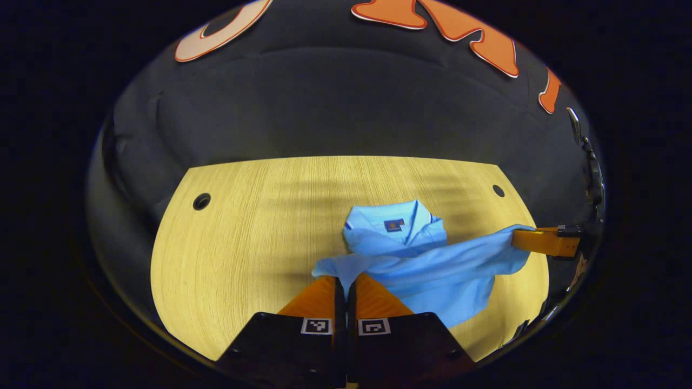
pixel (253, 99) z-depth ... 265 mm
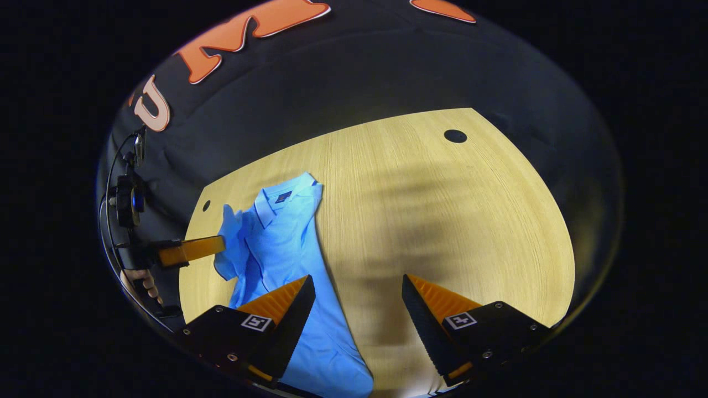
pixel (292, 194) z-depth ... 349 mm
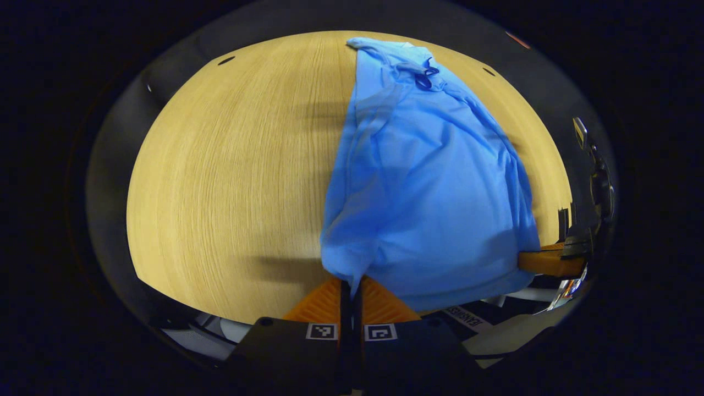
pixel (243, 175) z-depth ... 161 mm
